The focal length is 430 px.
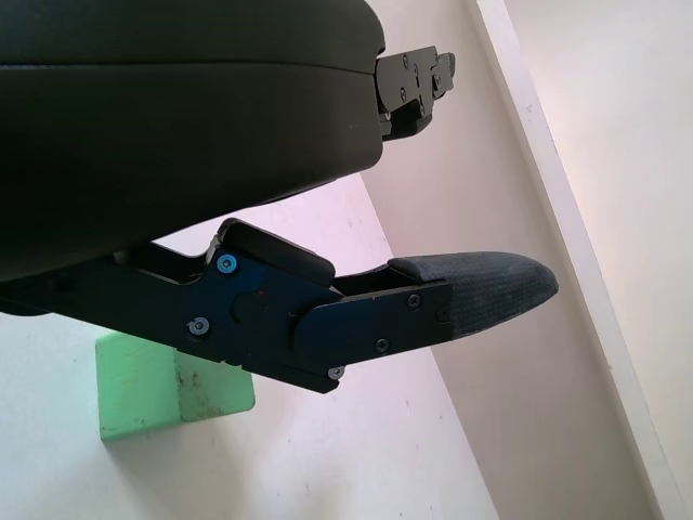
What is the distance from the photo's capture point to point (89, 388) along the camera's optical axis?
0.176 m

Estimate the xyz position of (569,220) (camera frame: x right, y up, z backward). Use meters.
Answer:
(0.216, 0.035, -0.410)

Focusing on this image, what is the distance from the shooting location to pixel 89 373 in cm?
17.9

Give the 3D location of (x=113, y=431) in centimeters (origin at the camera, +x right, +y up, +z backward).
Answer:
(-9.4, -7.1, -17.0)

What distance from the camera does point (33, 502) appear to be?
0.148 meters

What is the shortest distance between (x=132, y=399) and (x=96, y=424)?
0.022 meters

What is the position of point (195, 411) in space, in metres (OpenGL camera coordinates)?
(-0.058, -0.060, -0.163)

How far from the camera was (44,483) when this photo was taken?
153mm

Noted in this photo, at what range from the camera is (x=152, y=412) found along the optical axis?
164 millimetres

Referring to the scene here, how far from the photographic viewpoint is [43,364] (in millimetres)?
166

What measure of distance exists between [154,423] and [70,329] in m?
0.057

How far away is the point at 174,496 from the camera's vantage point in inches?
7.53

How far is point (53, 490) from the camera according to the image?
0.506 ft

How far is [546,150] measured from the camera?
0.408 metres
